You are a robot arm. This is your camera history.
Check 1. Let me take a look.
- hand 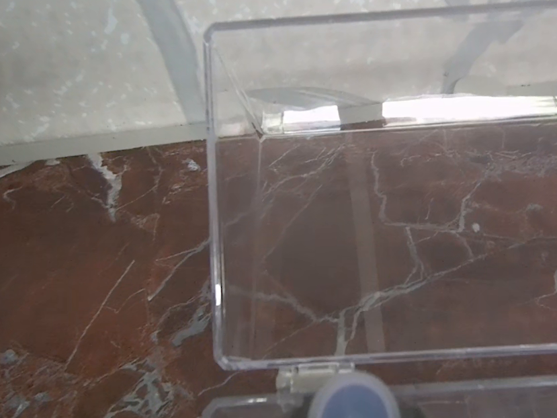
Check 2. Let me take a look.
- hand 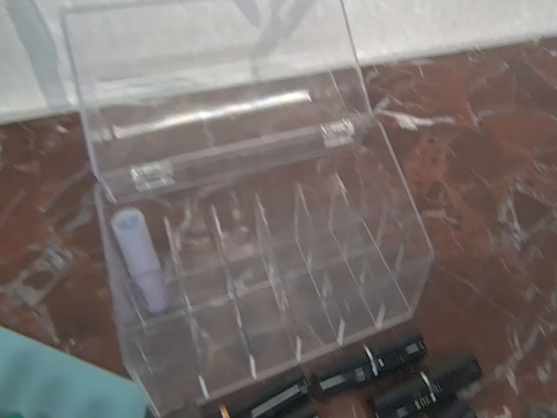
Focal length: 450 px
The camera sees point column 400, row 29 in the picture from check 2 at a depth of 547 millimeters.
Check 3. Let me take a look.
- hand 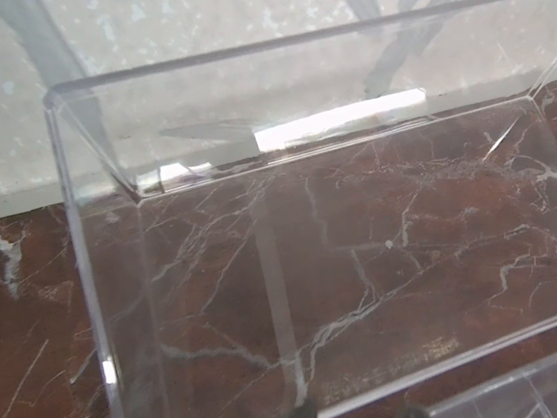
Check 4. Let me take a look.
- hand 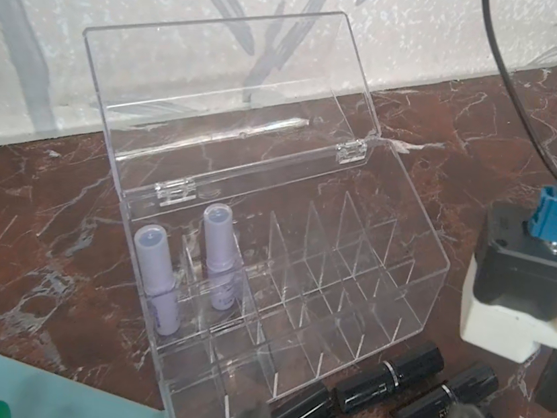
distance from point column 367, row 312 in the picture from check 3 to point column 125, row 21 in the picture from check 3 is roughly 212 millimeters
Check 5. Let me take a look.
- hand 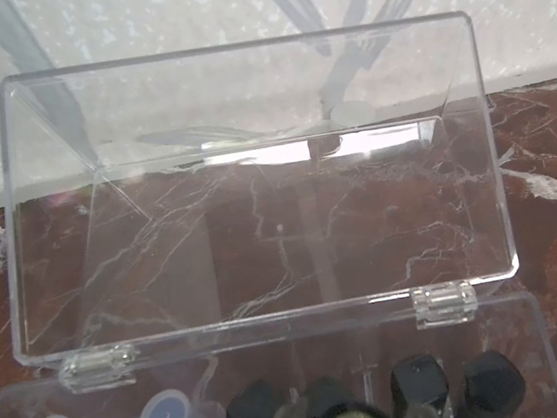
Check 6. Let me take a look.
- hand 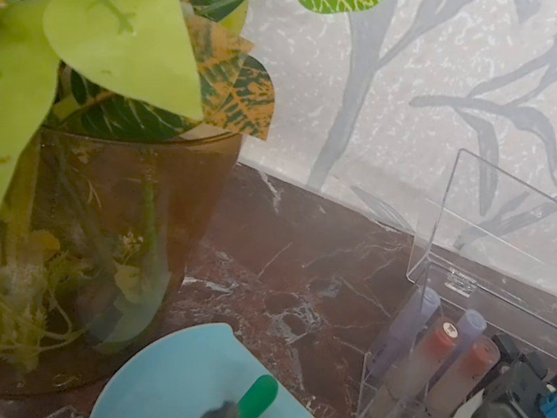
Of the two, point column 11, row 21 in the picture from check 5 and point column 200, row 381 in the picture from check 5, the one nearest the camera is point column 200, row 381 in the picture from check 5.
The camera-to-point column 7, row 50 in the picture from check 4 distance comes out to 436 millimeters.
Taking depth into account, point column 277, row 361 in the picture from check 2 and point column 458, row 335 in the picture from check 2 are 127 millimeters apart.
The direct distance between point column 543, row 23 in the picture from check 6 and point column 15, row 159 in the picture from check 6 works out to 470 millimeters.
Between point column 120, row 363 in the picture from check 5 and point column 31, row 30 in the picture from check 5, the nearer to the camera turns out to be point column 120, row 363 in the picture from check 5.
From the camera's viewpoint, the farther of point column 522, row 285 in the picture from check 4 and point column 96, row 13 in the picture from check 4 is point column 96, row 13 in the picture from check 4.
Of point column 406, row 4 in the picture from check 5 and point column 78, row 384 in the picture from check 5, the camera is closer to point column 78, row 384 in the picture from check 5.
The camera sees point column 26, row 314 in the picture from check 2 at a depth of 335 millimeters.
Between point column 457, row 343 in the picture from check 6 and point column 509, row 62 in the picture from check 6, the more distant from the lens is point column 509, row 62 in the picture from check 6.
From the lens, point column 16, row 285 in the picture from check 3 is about 281 millimeters away.
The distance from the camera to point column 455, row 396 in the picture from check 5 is 162 millimeters.
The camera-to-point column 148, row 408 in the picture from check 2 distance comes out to 293 millimeters.
